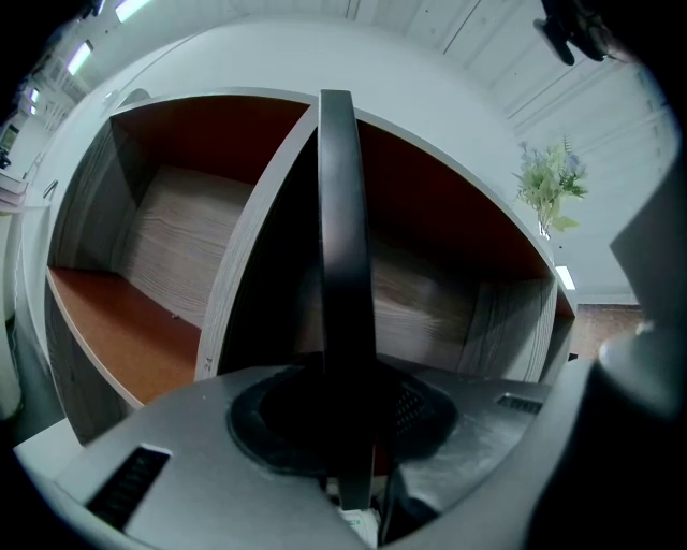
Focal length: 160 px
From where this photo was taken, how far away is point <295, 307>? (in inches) Point <295, 307> sits about 7.4 in away.
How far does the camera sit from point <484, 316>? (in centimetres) It's 21.2 cm away.
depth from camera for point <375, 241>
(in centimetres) Its depth is about 21.3 cm.
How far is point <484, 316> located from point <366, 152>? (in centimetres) 28.7 cm
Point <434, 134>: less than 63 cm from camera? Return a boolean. true
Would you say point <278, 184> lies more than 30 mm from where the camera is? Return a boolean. true
